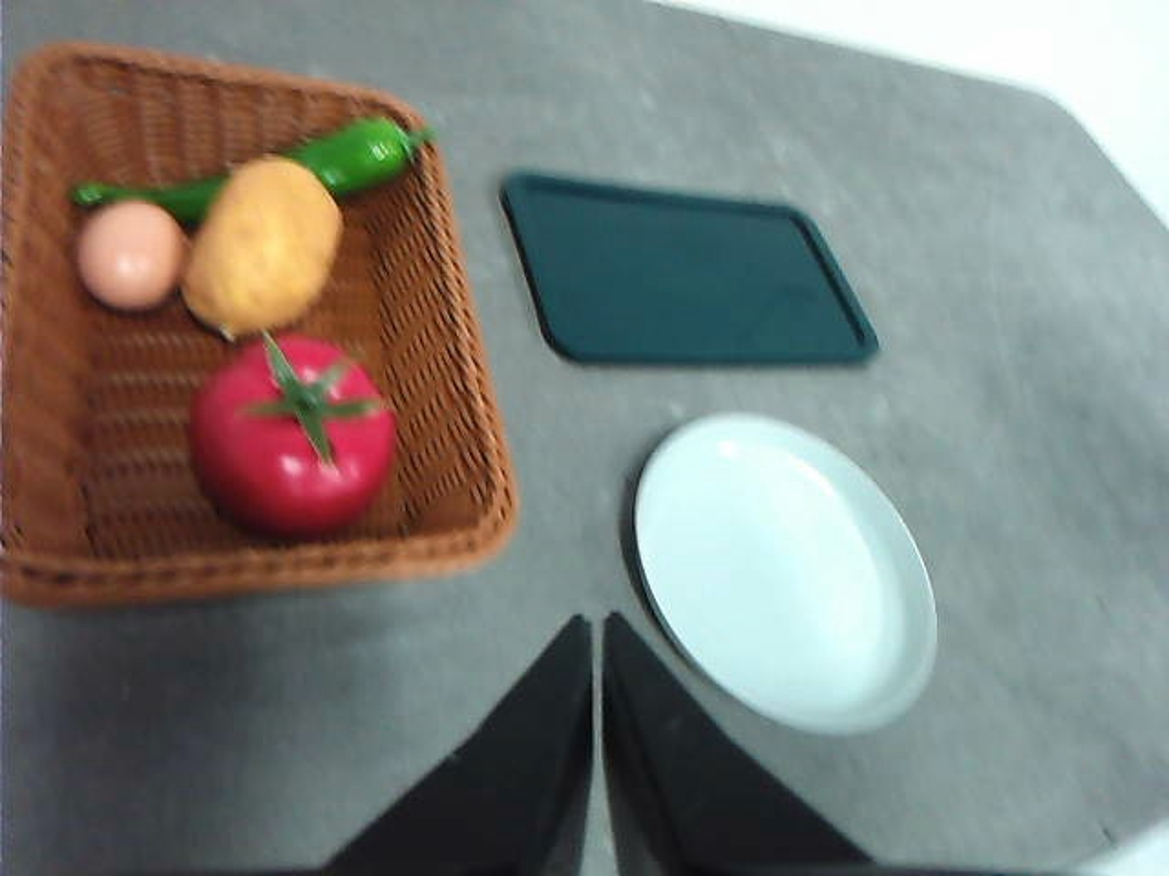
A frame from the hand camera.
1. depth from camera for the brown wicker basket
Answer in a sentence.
The camera is separated from the brown wicker basket by 37.9 cm.
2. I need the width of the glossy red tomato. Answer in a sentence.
The breadth of the glossy red tomato is about 7.7 cm.
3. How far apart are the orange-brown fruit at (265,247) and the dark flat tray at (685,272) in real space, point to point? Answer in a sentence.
The orange-brown fruit at (265,247) and the dark flat tray sit about 30.3 cm from each other.
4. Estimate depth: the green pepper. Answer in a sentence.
The range from the camera to the green pepper is 42.8 cm.
